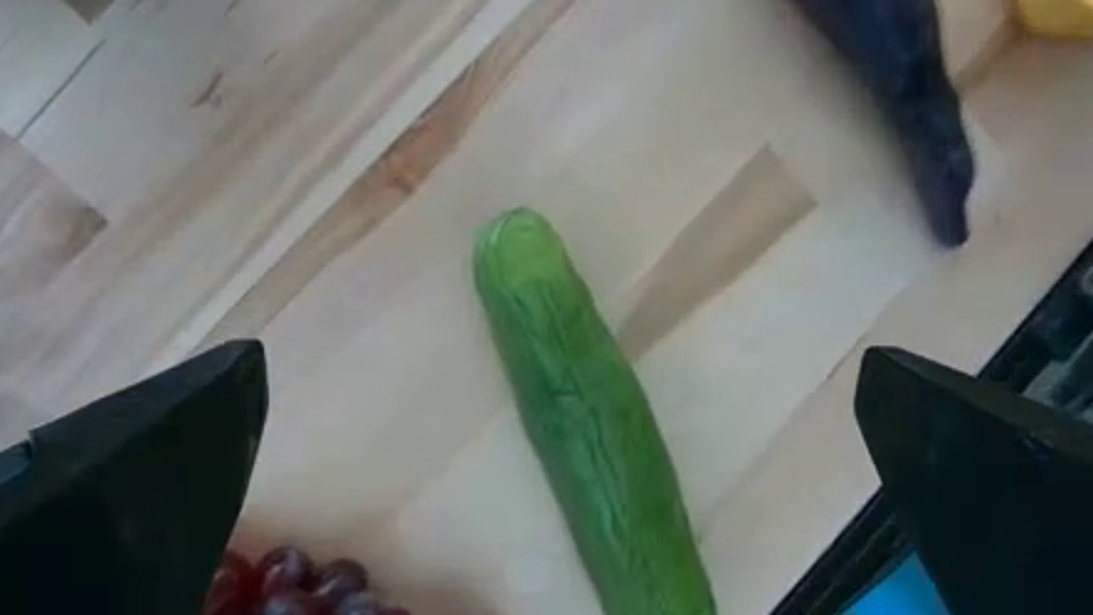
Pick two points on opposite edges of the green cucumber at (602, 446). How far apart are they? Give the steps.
True span ~ 4.0 cm
Opposite edges: (544, 471), (658, 423)
Span in the image = sqrt((658 - 544)**2 + (471 - 423)**2) = 124 px
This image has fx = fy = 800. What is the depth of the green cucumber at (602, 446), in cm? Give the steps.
Distance = focal length * true span / span in the image = 800 * 4.0 / 124 = 25.8 cm
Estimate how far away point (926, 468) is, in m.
0.093
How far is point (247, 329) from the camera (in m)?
0.257
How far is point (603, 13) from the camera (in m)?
0.270
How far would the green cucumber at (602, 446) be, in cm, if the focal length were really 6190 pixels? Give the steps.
Distance = focal length * true span / span in the image = 6190 * 4.0 / 124 = 199.7 cm
